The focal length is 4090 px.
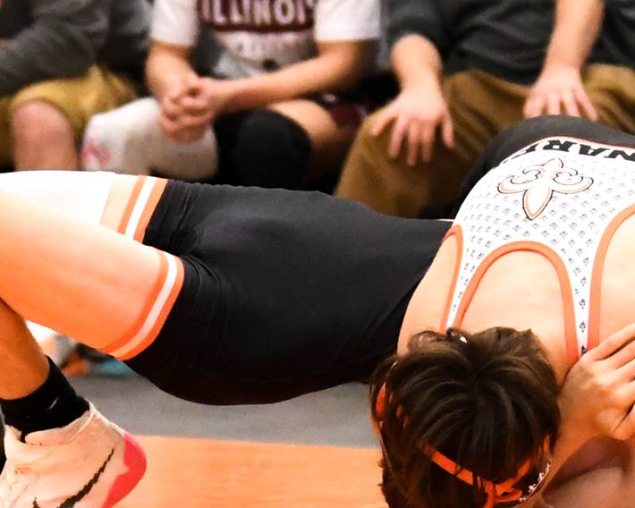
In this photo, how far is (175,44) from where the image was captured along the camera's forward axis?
11.4 metres

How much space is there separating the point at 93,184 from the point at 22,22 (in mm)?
5543

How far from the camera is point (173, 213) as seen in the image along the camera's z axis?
590cm

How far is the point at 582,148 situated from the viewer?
5.60 m

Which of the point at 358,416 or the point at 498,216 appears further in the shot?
the point at 358,416

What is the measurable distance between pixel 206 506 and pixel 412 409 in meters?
2.20

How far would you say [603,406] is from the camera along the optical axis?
4922 mm

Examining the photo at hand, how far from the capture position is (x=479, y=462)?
4.79 metres

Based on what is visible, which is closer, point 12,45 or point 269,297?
point 269,297

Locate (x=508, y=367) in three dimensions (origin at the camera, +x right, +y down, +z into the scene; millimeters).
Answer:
(224, 133, 4813)

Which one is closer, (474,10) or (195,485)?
(195,485)

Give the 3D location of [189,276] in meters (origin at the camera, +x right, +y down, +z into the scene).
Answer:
(-0.17, 0.03, 5.54)

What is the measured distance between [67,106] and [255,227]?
5477 mm

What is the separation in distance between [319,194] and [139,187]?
0.27 meters

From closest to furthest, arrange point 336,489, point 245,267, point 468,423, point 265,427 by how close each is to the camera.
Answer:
point 468,423 < point 245,267 < point 336,489 < point 265,427

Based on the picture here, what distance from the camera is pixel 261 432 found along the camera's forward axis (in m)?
9.07

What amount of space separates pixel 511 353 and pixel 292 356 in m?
0.84

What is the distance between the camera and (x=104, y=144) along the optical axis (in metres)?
11.0

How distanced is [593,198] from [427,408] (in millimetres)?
586

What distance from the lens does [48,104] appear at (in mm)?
11109

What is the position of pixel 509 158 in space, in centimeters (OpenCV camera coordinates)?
(27, -13, 576)

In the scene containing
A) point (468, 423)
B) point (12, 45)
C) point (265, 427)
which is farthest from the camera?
point (12, 45)

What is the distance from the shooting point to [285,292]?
5.63m
